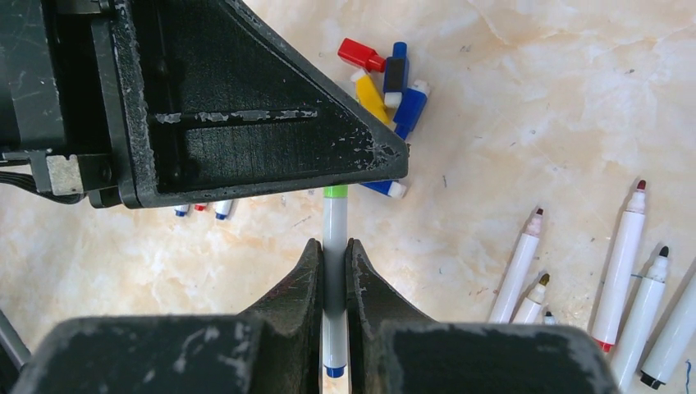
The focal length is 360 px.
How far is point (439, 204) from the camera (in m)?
0.218
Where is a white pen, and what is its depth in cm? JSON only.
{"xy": [525, 250], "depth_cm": 19.2}
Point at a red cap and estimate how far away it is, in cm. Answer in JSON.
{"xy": [356, 52], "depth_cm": 23.3}
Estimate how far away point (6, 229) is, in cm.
39.9
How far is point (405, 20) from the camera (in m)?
0.234
